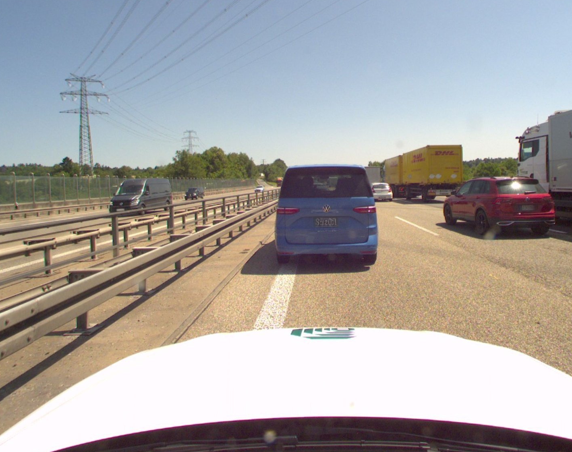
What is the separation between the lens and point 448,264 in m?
7.00

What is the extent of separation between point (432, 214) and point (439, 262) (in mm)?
11049

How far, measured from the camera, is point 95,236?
334 inches

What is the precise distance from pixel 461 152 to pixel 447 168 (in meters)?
1.49

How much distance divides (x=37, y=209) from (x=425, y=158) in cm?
3202

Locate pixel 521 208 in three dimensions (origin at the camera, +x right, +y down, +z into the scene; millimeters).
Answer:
(6214, -437, 9757)

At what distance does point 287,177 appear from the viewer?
7000 millimetres

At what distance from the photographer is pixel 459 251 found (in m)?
8.21

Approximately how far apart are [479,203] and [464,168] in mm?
17405

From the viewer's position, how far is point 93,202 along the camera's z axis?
43216 mm

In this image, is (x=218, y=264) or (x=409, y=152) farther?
(x=409, y=152)

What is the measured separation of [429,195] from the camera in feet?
88.3

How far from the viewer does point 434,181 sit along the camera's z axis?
26.5 meters

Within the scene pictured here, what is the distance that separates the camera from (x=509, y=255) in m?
7.61

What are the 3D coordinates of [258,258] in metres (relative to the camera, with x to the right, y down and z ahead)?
(-0.51, 0.61, 8.09)

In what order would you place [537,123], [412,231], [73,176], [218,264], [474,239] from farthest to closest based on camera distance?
[73,176] → [537,123] → [412,231] → [474,239] → [218,264]

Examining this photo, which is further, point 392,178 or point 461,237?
point 392,178

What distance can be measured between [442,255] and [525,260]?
1490 mm

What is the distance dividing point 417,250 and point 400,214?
384 inches

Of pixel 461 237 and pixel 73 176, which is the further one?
pixel 73 176

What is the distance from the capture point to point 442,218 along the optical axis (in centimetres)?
1547

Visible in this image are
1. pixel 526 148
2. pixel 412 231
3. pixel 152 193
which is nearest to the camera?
pixel 412 231

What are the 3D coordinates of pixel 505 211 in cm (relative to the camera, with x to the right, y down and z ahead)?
(583, -37, 985)
